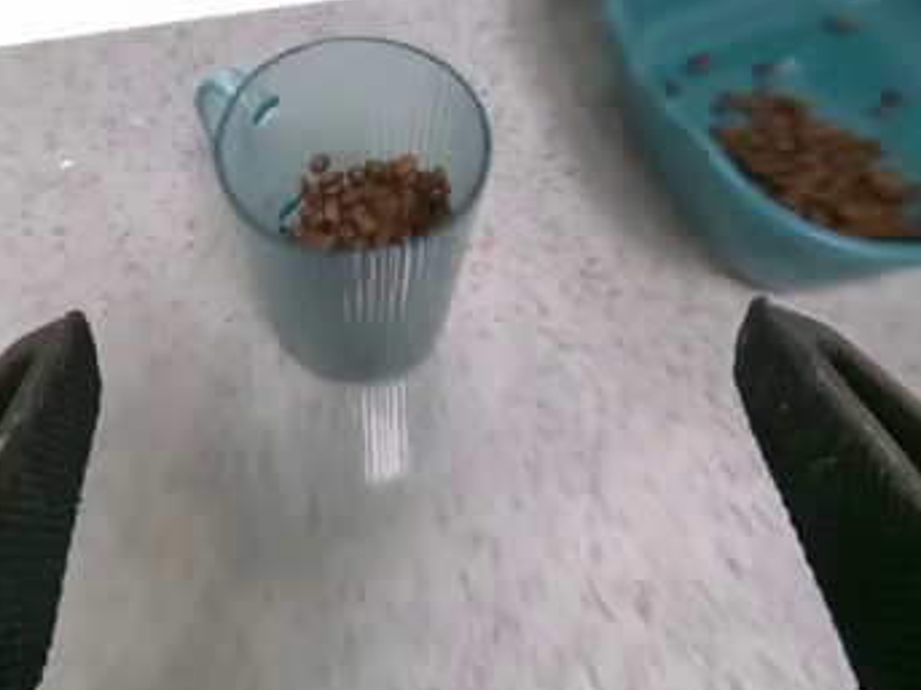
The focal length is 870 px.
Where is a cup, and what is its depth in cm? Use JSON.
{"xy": [355, 97], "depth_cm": 29.8}
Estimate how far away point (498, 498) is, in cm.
32.6
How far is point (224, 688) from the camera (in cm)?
30.1
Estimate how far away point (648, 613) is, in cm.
30.6
